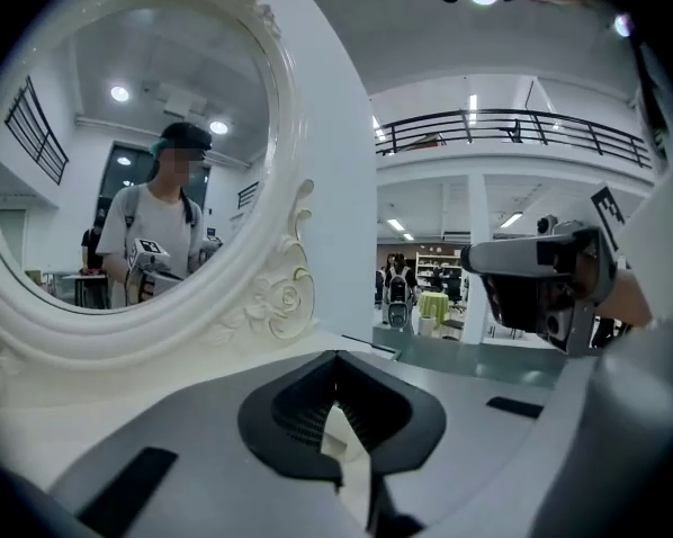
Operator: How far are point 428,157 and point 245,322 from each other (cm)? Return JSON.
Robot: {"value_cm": 294}
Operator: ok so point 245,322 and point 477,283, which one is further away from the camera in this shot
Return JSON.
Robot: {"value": "point 477,283"}
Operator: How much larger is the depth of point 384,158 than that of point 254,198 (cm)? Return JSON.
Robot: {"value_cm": 220}
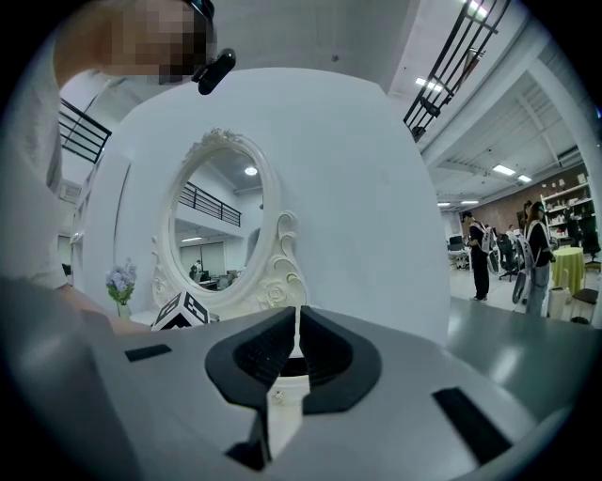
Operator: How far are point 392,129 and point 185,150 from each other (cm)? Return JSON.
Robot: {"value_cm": 98}
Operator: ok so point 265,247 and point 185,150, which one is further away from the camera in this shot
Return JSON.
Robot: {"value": "point 185,150"}
